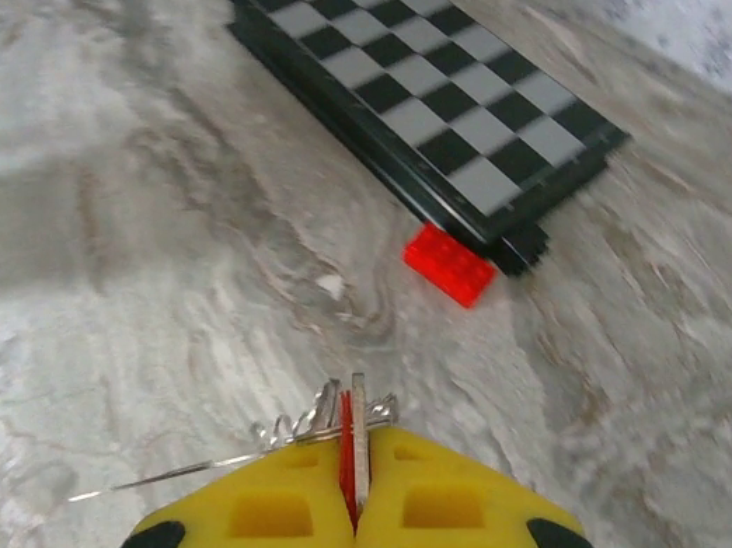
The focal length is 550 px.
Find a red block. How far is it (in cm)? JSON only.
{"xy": [435, 252], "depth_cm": 40.2}
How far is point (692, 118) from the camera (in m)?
0.532
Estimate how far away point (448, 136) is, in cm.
43.9
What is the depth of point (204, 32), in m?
0.547
